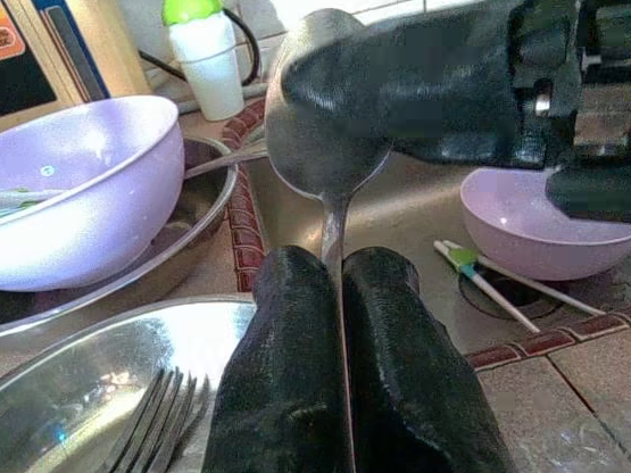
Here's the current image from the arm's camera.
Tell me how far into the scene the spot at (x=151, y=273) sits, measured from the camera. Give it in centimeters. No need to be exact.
19 centimeters

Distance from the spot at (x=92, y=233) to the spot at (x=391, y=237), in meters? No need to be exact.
0.30 meters

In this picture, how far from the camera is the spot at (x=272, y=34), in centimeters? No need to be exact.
45 centimeters

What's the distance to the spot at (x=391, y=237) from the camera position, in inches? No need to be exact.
17 inches

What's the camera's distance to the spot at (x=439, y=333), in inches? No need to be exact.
3 inches

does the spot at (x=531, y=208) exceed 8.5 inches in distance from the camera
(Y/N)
Y

